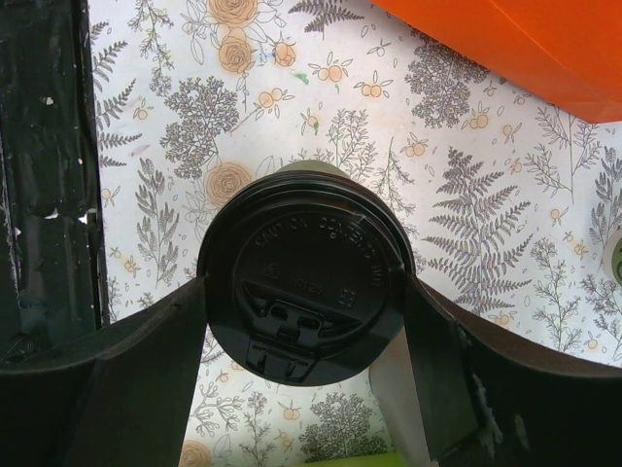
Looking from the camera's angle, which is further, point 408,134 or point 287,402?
point 287,402

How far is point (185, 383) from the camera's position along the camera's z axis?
0.116m

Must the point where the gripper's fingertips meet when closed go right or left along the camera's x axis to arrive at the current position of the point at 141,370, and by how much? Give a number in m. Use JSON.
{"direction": "left", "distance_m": 0.037}

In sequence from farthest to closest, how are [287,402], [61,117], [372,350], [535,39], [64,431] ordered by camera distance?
[287,402], [61,117], [535,39], [372,350], [64,431]

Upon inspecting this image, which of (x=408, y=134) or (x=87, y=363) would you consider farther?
(x=408, y=134)

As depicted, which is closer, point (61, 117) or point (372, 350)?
point (372, 350)

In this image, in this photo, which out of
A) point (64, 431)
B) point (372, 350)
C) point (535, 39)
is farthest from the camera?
point (535, 39)

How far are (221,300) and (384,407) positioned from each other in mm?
216

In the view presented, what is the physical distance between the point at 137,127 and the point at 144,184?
4.6cm

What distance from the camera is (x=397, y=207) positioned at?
334 millimetres

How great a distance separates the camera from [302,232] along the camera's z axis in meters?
0.136

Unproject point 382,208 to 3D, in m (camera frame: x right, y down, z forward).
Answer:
(0.026, -0.011, 0.140)

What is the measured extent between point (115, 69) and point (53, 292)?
197 mm

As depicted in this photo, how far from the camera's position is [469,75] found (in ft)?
1.051

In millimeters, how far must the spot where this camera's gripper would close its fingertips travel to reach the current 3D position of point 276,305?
14

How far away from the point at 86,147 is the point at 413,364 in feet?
1.025

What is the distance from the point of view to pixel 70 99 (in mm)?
310

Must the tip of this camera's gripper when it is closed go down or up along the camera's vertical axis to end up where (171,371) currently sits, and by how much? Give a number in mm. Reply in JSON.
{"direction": "down", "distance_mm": 17}

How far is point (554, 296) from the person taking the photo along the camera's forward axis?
35.4 centimetres

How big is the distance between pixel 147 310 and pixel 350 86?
26.8 centimetres

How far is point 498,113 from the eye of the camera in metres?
0.326

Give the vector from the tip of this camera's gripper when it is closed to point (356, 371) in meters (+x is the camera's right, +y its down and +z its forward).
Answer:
(0.020, 0.036, 0.009)

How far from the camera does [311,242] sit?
0.451 feet

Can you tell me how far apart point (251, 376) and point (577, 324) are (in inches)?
12.28

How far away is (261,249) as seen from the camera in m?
0.139

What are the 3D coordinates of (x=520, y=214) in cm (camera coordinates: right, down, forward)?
(18.8, -2.1, 34.0)

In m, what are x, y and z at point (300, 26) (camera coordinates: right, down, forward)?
(-0.009, -0.171, 0.308)
